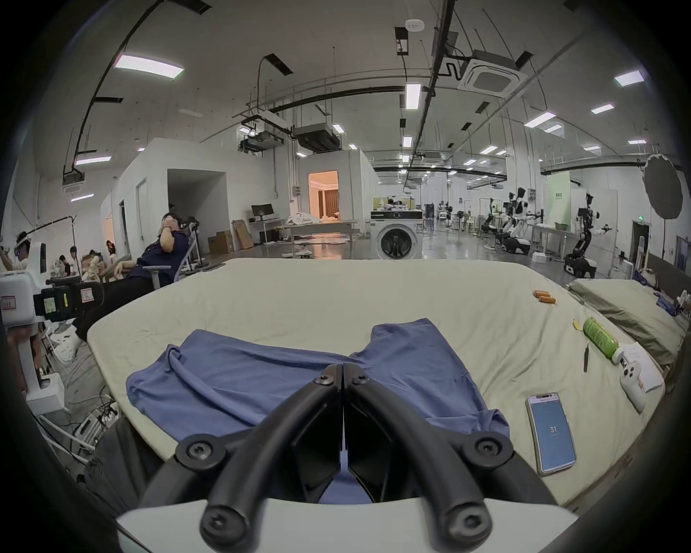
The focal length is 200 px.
- How far back from the lens is the shirt seen at (242, 373), in centimeters? Return JSON.
- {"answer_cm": 34.6}
- 1500 cm — is the spot at pixel (450, 220) closer than that to the camera? Return JSON.
- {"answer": true}
- What's the depth to the spot at pixel (453, 274), in centimeters? Return JSON.
- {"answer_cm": 82.8}
- What's the distance to the spot at pixel (197, 342) from the camera position, in centimeters? Return JSON.
- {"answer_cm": 42.0}
- Checking: how far is the spot at pixel (181, 291) from my camera right now, in centimeters? Return JSON.
- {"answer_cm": 76.3}
- the depth at the spot at pixel (222, 183), in centimeters? Return JSON.
- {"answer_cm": 480.0}
